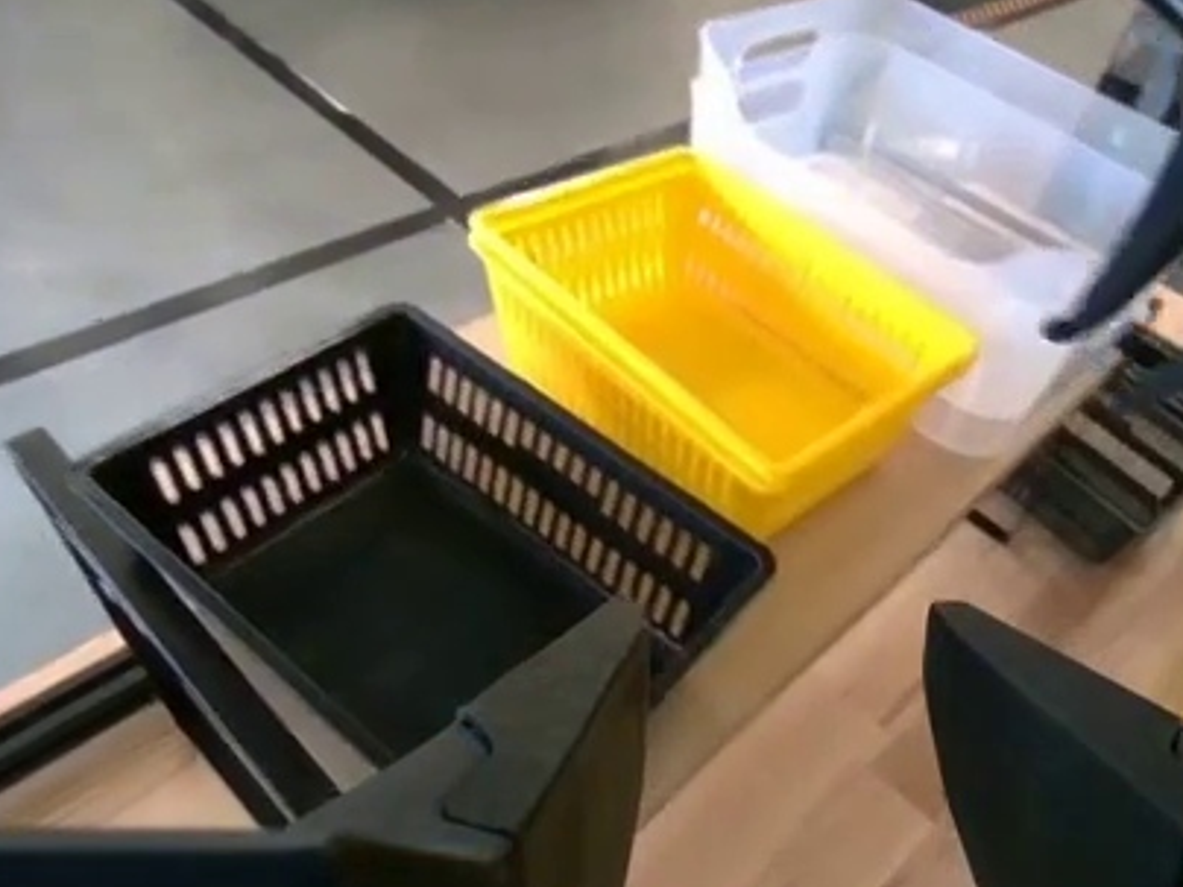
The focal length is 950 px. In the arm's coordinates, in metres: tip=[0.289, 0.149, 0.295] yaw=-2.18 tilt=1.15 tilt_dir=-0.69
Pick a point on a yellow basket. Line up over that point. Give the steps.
Yellow basket: at (707, 329)
Going straight down, the gripper lands: below the picture
Error right in the picture ≈ 0.013 m
Error up in the picture ≈ 0.286 m
Picture right, in the arm's axes = (cos(yaw), sin(yaw)) = (cos(-2.18), sin(-2.18)) = (-0.572, -0.820)
Picture up, in the arm's axes = (-sin(yaw), cos(yaw)) = (0.820, -0.572)
Move = error right × picture right + error up × picture up = 0.013 × (-0.572, -0.820) + 0.286 × (0.820, -0.572) = (0.227, -0.174) m
Goal = tip + move = (0.289, 0.149) + (0.227, -0.174) = (0.516, -0.025) m
Length of the move = √(0.227² + (-0.174)²) = 0.286 m
Lined up to begin with (within 0.02 m)? 0.286 ≥ 0.02, so no
